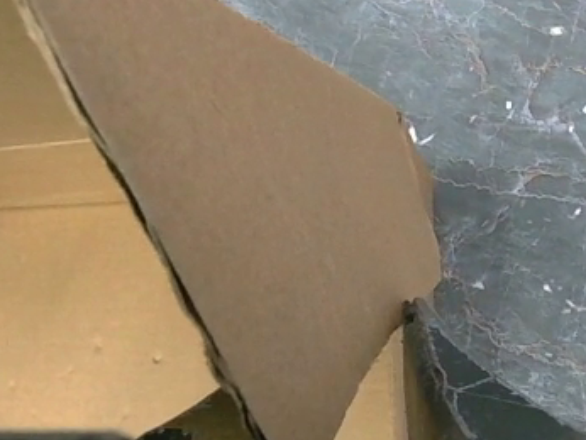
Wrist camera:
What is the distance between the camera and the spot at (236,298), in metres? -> 0.087 metres
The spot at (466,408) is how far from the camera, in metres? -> 0.083 metres
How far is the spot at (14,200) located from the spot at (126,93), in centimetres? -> 23.3 centimetres
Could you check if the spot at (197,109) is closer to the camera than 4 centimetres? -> no
